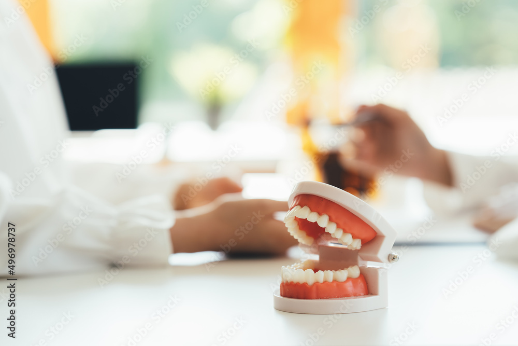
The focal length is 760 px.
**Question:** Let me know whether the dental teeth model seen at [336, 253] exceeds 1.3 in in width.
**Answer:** Yep.

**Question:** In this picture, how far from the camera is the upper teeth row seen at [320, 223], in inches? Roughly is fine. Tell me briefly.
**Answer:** Roughly 16 in from the viewpoint.

